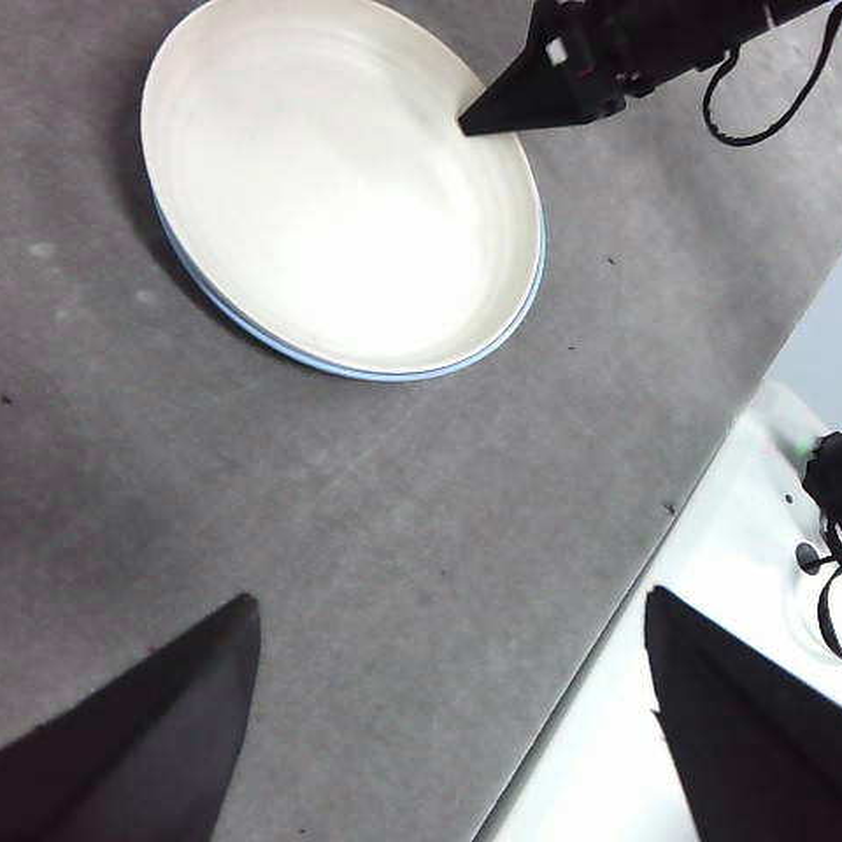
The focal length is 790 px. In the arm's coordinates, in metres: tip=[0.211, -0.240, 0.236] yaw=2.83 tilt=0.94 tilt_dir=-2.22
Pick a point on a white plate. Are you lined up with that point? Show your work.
White plate: pixel (339, 176)
Going straight down, the gripper lands at: (216, 760)
Offset right in the image: about 0.019 m
Offset up in the image: about 0.283 m
Image right, in the arm's axes = (cos(yaw), sin(yaw)) = (cos(2.83), sin(2.83)) = (-0.952, 0.307)
Image up, in the arm's axes = (-sin(yaw), cos(yaw)) = (-0.307, -0.952)
Move = offset right * image right + offset up * image up = 0.019 * (-0.952, 0.307) + 0.283 * (-0.307, -0.952) = (-0.105, -0.264) m
Goal = tip + move = (0.211, -0.240) + (-0.105, -0.264) = (0.106, -0.504) m
Length of the move = sqrt((-0.105)^2 + (-0.264)^2) = 0.284 m
Lined up (within 0.02 m)? 0.284 >= 0.02, so no
